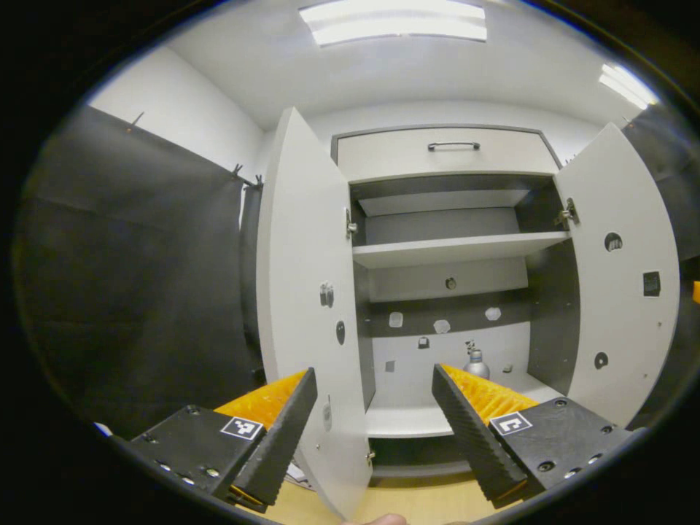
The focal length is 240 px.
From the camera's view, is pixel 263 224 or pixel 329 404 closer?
pixel 263 224

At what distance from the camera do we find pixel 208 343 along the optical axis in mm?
730

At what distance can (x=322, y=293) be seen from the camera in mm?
276

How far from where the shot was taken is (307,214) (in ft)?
0.840

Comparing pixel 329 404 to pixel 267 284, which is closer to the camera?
pixel 267 284

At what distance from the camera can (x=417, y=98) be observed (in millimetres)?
1565

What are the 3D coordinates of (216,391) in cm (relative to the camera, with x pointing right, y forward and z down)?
(-54.5, 67.7, 56.3)

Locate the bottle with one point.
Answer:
(475,362)

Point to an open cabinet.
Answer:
(449,251)

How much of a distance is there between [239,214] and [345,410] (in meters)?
1.027

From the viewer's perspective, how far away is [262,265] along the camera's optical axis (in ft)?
0.578

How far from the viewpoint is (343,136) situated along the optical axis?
48.9cm

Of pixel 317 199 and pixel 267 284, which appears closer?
pixel 267 284

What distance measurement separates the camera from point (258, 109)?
59.38 inches

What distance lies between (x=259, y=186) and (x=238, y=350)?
919 mm

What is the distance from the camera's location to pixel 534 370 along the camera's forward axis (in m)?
0.454

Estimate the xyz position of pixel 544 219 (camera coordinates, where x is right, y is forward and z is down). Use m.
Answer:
(0.481, 0.426, -0.129)

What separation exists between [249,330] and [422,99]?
2.387 m

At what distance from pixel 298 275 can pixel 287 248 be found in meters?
0.033
